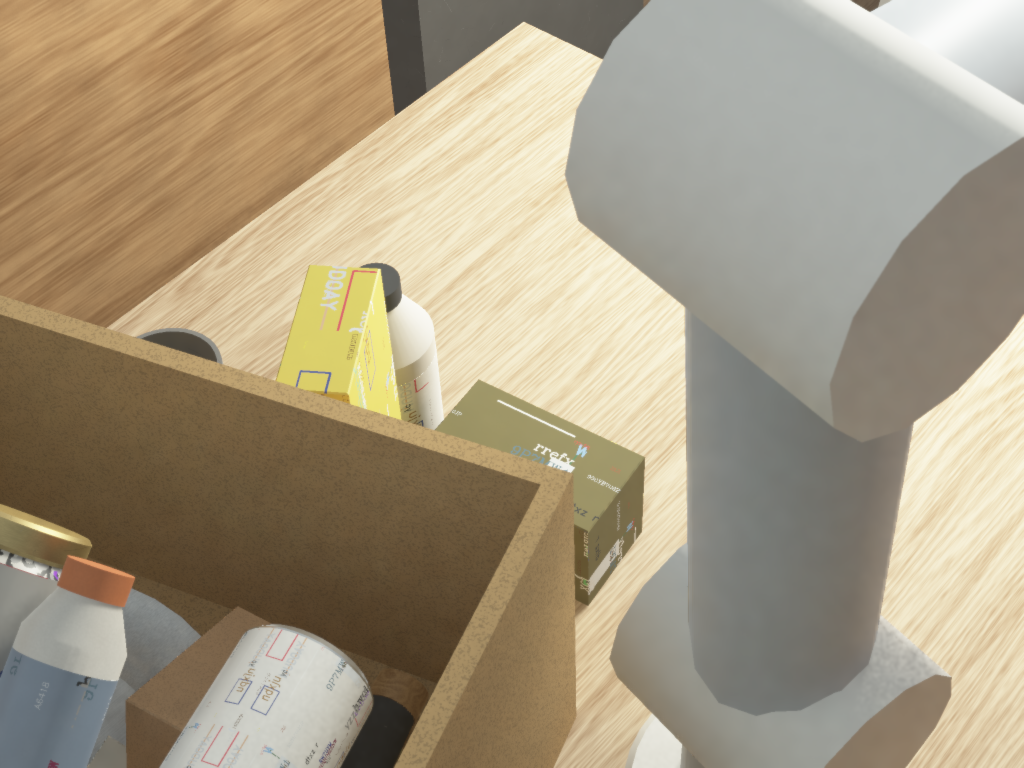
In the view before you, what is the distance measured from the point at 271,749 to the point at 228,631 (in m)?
0.14

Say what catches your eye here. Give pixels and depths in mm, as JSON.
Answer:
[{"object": "bottle", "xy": [64, 669], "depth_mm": 646}]

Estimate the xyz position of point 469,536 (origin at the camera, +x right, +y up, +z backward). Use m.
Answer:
(-0.021, -0.074, -0.761)

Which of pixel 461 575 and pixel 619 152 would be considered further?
pixel 461 575

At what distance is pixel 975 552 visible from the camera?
936 millimetres

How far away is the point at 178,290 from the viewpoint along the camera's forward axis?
3.638 feet

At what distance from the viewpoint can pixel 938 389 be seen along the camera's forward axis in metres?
0.48

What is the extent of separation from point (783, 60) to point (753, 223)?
48 millimetres

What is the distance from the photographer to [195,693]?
73.3 centimetres

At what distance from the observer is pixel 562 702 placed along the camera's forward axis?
0.83 m

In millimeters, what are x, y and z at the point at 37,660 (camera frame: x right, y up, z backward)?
(-196, -114, -647)

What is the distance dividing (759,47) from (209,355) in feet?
1.90

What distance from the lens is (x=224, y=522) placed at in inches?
33.54

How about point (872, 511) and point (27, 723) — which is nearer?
point (872, 511)

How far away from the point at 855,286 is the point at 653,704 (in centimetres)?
34.9

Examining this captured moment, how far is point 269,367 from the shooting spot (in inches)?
41.60

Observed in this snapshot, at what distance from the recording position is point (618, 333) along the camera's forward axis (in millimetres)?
1066

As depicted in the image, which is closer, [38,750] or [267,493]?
[38,750]
